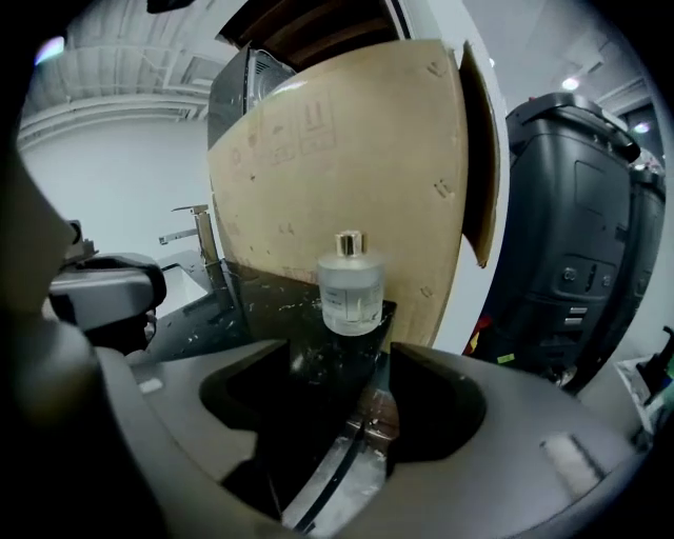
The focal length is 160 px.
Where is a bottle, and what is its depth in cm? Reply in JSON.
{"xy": [350, 285], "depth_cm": 13.2}
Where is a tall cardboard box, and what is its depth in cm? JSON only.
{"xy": [348, 159], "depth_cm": 16.1}
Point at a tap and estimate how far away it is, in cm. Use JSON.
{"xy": [203, 232], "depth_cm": 34.9}
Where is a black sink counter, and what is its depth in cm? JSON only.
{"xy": [275, 317], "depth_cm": 18.7}
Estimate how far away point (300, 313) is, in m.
0.193
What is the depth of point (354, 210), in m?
0.188
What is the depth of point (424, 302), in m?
0.203
